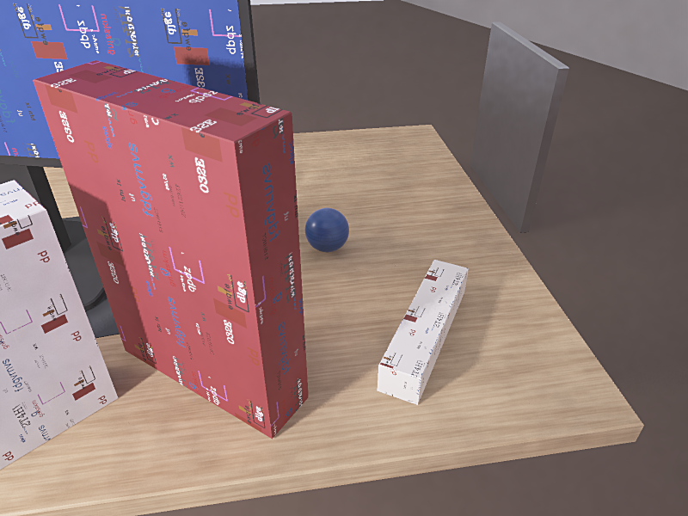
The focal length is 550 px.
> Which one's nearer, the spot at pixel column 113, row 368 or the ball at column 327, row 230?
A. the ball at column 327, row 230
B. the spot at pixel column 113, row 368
B
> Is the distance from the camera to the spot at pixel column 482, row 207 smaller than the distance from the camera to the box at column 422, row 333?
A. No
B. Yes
A
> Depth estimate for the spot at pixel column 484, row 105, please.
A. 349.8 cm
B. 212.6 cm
B
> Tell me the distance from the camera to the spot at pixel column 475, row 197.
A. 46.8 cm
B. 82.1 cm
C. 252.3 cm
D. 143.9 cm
B
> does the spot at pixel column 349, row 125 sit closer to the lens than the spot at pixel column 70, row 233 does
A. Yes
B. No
B
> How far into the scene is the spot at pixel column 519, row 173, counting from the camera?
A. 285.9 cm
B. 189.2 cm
B
